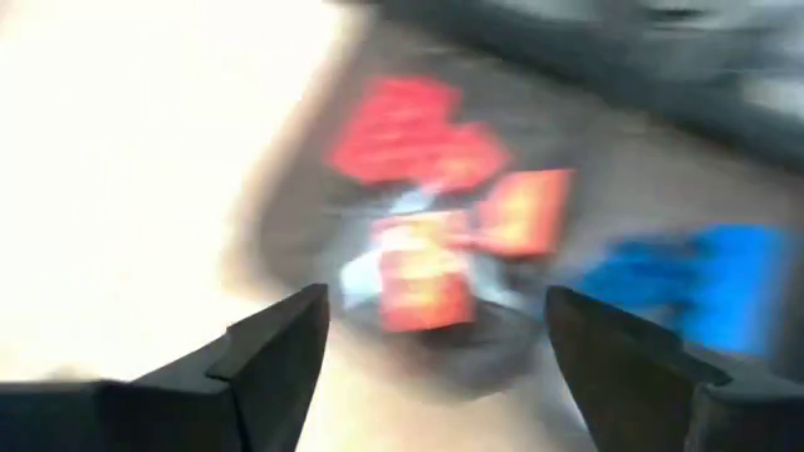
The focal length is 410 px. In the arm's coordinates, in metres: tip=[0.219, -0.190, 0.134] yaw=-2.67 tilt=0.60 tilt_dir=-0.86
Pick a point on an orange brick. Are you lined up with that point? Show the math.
Orange brick: pixel (425, 283)
Where the gripper would land if lowered vertically: (459, 309)
Offset right in the picture: about -0.019 m
Offset up in the picture: about 0.015 m
Picture right, in the arm's axes = (cos(yaw), sin(yaw)) = (cos(-2.67), sin(-2.67)) = (-0.891, -0.454)
Picture up, in the arm's axes = (-sin(yaw), cos(yaw)) = (0.454, -0.891)
Move = offset right * picture right + offset up * picture up = -0.019 * (-0.891, -0.454) + 0.015 * (0.454, -0.891) = (0.024, -0.005) m
New position = tip + move = (0.219, -0.190) + (0.024, -0.005) = (0.243, -0.195) m
Distance to move = sqrt(0.024^2 + (-0.005)^2) = 0.025 m
Lined up (within 0.02 m)? 0.025 >= 0.02, so no
